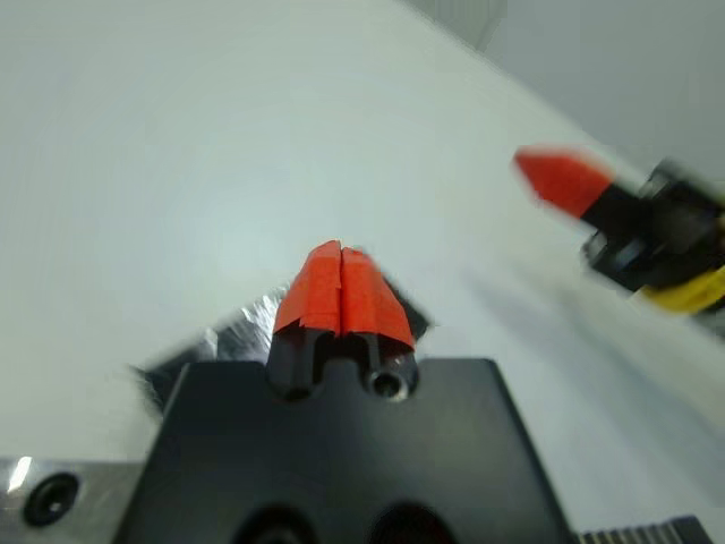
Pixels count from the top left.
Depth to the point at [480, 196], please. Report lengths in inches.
The depth is 13.0 in.
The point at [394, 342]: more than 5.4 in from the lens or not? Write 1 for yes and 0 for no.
0
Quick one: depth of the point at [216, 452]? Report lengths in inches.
That's 1.8 in.
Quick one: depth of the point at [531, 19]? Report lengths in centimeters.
Around 64.8 cm.
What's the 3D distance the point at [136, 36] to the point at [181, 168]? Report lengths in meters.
About 0.179 m apart.
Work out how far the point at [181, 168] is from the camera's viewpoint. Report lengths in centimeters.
It's 20.9 cm away.
